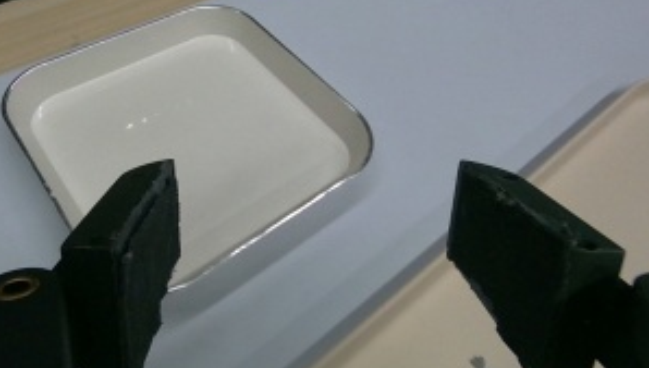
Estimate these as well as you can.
The dish at <184, 120> lies at a distance from the surface at <480, 144> of about 175 millimeters.
Measured in 3D, the distance from the surface at <197, 38> to the surface at <471, 33> is 198 millimeters.
The distance separating the surface at <18, 290> and the surface at <177, 281> is roughly 151 millimeters.
